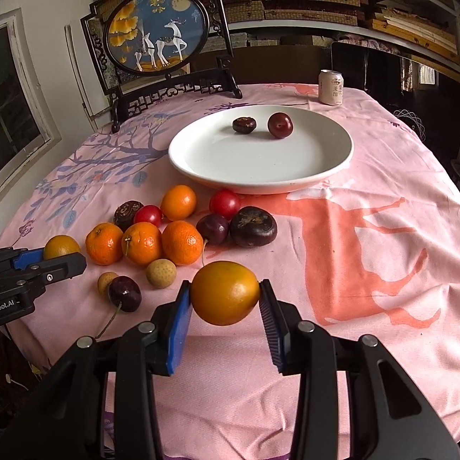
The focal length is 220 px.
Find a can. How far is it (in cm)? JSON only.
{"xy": [331, 82], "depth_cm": 38.5}
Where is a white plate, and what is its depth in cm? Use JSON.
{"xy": [254, 163], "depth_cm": 27.0}
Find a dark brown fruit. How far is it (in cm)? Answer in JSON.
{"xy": [252, 227], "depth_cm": 18.0}
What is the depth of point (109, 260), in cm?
18.8
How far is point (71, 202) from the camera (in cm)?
30.4
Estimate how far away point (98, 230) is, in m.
0.19
